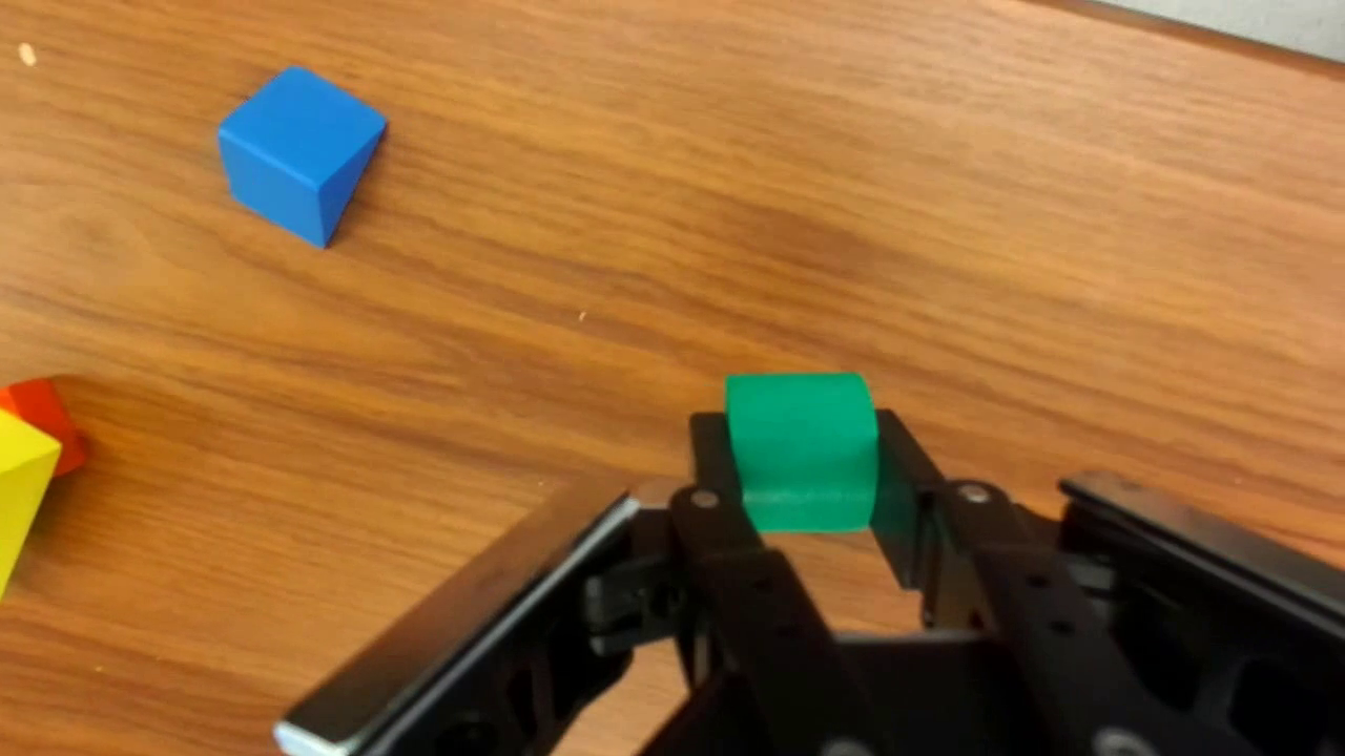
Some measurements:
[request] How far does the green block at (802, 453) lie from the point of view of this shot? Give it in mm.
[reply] The distance from the camera to the green block at (802, 453) is 154 mm.
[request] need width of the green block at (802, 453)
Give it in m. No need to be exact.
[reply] For the green block at (802, 453), the width is 0.03 m.
